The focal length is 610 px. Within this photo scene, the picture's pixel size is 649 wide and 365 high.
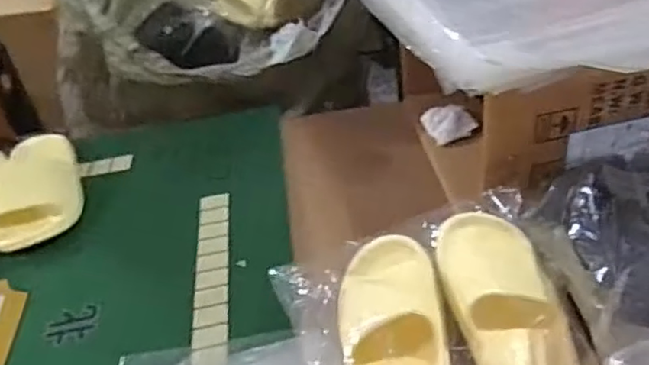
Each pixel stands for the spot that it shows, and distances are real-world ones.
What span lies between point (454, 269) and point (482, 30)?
0.784ft

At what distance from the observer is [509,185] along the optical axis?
2.131ft

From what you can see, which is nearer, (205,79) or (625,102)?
(625,102)

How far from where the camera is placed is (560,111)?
0.609 meters

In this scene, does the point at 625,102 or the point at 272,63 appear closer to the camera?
the point at 625,102

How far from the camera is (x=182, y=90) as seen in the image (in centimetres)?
94.6

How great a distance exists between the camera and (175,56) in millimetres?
1138

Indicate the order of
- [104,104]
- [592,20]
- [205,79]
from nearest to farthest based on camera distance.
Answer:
1. [592,20]
2. [205,79]
3. [104,104]

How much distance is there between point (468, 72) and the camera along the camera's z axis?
582 mm

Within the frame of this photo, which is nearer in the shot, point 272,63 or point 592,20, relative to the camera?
point 592,20

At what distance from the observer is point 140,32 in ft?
3.807

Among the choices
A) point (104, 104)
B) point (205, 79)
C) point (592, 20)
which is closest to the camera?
point (592, 20)

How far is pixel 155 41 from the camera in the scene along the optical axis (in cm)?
115.1

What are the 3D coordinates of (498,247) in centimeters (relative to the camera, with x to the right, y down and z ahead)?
(17.1, 6.3, 56.9)

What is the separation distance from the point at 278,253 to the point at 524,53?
38.8 centimetres

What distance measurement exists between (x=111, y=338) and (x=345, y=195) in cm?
35.6

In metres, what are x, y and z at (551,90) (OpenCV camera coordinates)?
(0.228, -0.092, 0.592)

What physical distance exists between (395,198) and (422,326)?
363 mm

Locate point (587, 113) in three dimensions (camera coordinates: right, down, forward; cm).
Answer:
(27.9, -7.4, 61.6)

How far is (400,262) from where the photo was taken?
605mm

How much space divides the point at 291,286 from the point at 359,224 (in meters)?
0.236

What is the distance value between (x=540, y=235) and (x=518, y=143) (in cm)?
10.1

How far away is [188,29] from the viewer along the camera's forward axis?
3.691 ft
